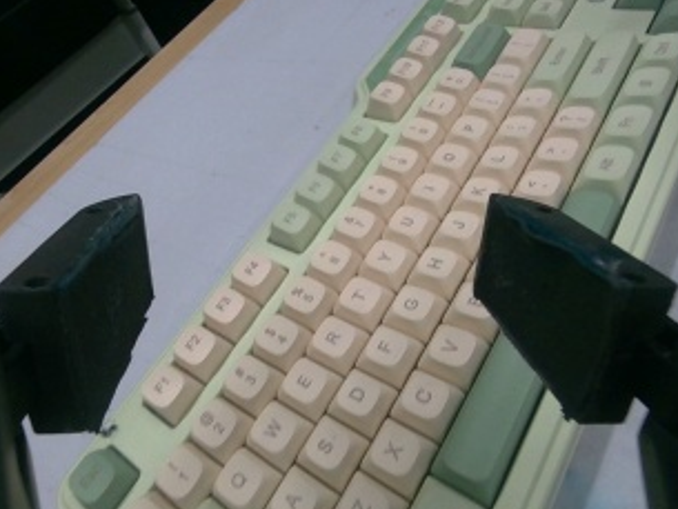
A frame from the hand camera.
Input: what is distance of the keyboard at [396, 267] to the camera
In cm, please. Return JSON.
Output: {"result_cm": 18.5}
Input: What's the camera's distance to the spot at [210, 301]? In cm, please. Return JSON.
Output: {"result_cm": 18.8}
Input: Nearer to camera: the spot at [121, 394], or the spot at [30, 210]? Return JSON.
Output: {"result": "spot at [121, 394]"}
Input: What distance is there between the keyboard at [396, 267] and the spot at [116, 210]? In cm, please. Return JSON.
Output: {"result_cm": 11.3}
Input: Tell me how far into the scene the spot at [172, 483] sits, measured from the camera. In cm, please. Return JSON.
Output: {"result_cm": 15.1}
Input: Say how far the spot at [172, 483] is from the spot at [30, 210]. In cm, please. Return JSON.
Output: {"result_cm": 29.9}
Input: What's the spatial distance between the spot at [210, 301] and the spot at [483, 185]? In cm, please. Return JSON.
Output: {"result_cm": 11.8}
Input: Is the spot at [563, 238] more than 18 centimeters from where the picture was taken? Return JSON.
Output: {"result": false}
